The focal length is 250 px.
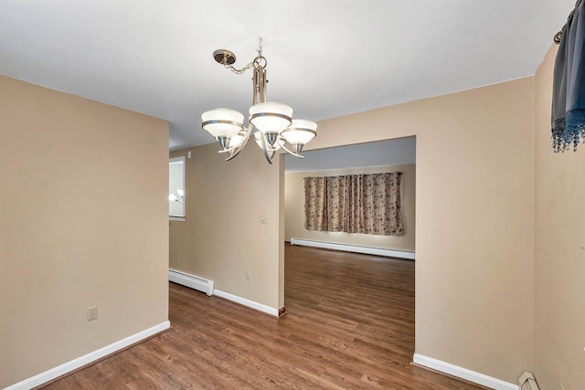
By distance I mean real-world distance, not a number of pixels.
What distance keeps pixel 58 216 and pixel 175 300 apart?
77.3 inches

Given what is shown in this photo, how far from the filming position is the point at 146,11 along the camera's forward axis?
3.82ft

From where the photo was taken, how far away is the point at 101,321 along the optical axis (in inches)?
90.4

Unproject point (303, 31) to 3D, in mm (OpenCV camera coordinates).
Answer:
(59, -843, 1302)

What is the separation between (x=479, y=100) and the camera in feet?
6.35

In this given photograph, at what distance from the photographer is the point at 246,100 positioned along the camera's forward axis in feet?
7.23

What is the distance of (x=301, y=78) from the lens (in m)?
1.81

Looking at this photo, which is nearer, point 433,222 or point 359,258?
point 433,222

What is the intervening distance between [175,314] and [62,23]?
9.76ft

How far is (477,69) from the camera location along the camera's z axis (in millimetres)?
1680

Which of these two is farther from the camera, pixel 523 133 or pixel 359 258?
pixel 359 258

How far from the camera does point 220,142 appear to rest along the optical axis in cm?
140

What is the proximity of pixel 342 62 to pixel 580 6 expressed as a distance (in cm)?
105

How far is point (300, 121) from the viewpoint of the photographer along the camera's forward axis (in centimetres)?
146

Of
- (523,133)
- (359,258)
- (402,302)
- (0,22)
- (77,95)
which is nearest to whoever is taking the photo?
(0,22)

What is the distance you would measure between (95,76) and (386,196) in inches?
237

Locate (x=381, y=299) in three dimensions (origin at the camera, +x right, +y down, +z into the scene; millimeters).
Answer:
(1282, 1499, 3637)

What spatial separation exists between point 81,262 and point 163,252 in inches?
28.3

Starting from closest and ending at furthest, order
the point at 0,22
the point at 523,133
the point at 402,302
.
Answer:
the point at 0,22 < the point at 523,133 < the point at 402,302

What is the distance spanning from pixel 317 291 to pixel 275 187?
1.91 m

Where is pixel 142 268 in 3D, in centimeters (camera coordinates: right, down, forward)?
(-154, 75, 259)

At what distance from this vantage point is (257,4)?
1.12 m

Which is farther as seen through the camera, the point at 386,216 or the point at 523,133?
the point at 386,216
